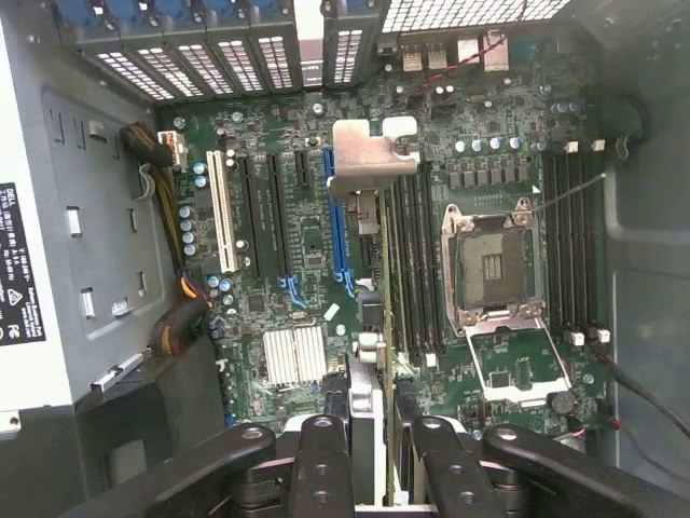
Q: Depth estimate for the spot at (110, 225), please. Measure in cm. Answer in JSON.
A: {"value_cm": 22.6}
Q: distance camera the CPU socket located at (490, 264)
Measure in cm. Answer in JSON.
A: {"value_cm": 32.4}
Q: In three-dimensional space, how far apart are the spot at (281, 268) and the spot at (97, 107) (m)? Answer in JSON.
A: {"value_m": 0.149}
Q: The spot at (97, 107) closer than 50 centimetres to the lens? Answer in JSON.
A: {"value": true}
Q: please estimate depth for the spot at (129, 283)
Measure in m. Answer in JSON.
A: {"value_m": 0.242}
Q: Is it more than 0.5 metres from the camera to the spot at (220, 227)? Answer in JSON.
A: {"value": false}
